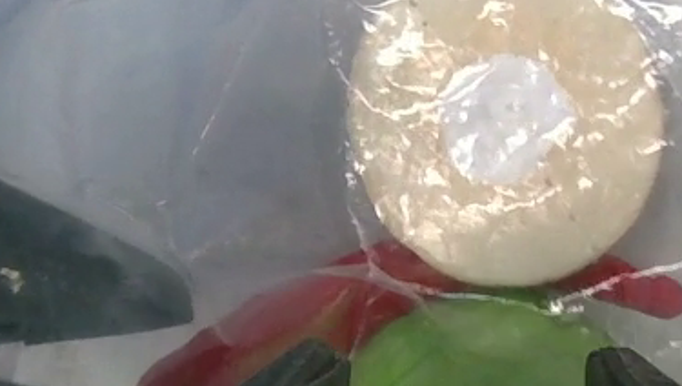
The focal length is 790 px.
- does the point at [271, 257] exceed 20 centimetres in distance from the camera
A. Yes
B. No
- A
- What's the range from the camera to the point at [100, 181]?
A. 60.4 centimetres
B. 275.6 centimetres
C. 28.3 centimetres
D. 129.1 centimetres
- C
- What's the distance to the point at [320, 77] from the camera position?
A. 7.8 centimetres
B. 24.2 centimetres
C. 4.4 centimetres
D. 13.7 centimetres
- B
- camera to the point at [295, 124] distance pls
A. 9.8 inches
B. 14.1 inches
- A
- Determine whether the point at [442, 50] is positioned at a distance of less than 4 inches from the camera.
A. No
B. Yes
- A
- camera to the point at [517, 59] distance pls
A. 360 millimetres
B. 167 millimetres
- B
